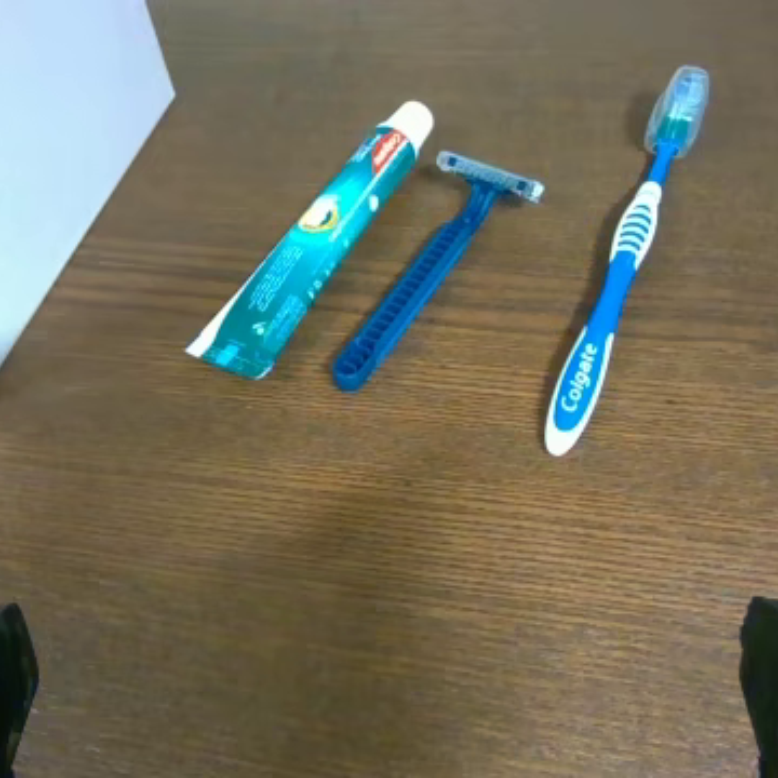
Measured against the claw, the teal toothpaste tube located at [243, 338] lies left.
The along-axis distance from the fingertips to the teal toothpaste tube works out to 16.0 centimetres.
